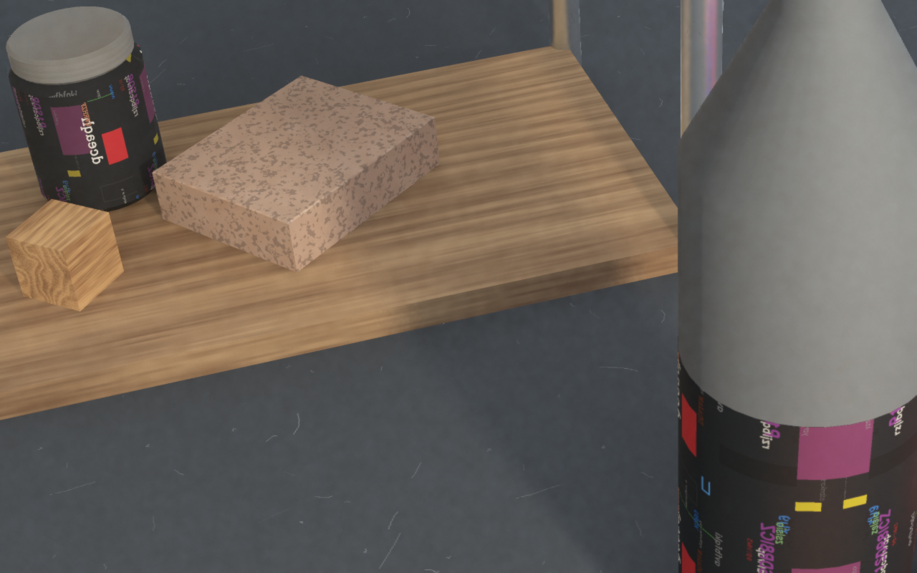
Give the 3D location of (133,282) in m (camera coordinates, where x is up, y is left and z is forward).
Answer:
(0.002, 0.176, 0.854)

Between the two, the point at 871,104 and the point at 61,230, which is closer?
the point at 871,104

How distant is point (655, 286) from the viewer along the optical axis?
83.9cm

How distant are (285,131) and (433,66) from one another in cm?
18.4

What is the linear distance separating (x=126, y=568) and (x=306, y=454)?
0.335 ft

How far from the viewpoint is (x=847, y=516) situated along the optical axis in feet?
1.759

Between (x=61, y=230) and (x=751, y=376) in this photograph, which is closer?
(x=751, y=376)

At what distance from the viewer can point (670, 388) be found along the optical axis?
2.530 feet

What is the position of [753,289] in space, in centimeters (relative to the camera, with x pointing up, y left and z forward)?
(-0.1, -9.1, 48.8)

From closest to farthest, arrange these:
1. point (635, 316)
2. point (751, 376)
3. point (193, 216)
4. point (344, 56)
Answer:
point (751, 376)
point (635, 316)
point (193, 216)
point (344, 56)

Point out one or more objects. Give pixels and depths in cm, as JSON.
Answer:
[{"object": "jar", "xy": [86, 107], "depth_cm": 86.8}, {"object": "box", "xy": [297, 171], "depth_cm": 86.9}]

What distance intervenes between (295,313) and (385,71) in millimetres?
290

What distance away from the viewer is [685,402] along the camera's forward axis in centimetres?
54.9

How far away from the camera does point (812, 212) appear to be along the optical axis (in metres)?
0.466

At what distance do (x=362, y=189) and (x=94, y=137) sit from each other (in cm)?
15.3

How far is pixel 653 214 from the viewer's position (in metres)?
0.864

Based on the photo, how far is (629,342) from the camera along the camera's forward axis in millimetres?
803

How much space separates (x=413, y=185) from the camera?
0.909 meters
